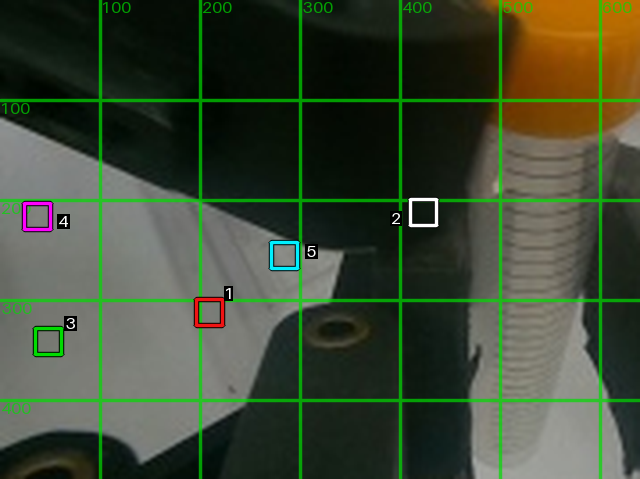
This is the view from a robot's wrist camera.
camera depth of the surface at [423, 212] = 3.2 inches
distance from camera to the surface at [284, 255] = 9.5 inches
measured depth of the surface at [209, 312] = 9.5 inches
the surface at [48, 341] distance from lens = 9.8 inches
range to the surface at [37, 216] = 10.8 inches
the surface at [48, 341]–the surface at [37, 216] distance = 1.9 inches
